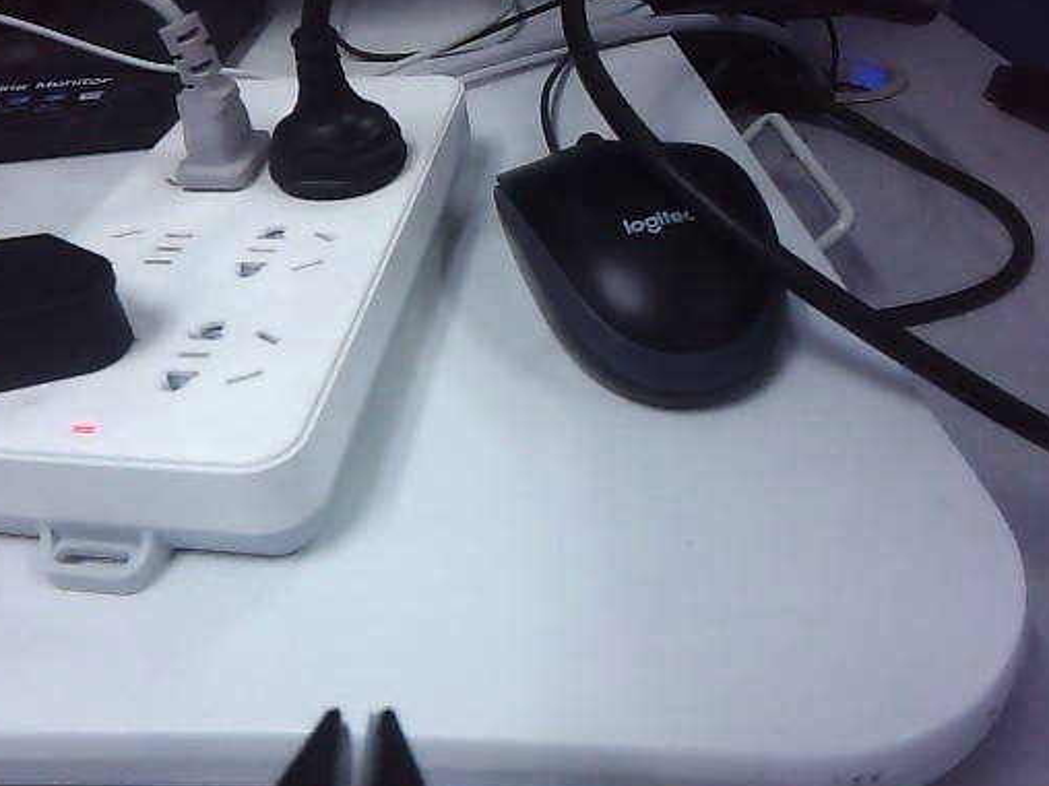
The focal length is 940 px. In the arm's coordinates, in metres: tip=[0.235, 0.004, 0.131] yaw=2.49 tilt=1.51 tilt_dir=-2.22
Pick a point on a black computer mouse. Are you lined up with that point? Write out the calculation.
Black computer mouse: pixel (653, 260)
Spot straight below the gripper: below the picture
Offset right in the picture ≈ 0.052 m
Offset up in the picture ≈ 0.131 m
Picture right, in the arm's axes = (cos(yaw), sin(yaw)) = (cos(2.49), sin(2.49)) = (-0.795, 0.606)
Picture up, in the arm's axes = (-sin(yaw), cos(yaw)) = (-0.606, -0.795)
Move = offset right × picture right + offset up × picture up = 0.052 × (-0.795, 0.606) + 0.131 × (-0.606, -0.795) = (-0.121, -0.073) m
Target = tip + move = (0.235, 0.004) + (-0.121, -0.073) = (0.114, -0.069) m
Distance to move = √((-0.121)² + (-0.073)²) = 0.141 m
Lined up (within 0.02 m)? 0.141 ≥ 0.02, so no
